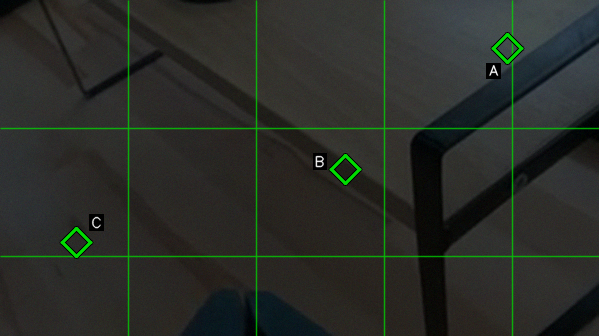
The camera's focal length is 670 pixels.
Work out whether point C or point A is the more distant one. point C
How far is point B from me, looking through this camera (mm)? 240
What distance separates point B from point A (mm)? 81
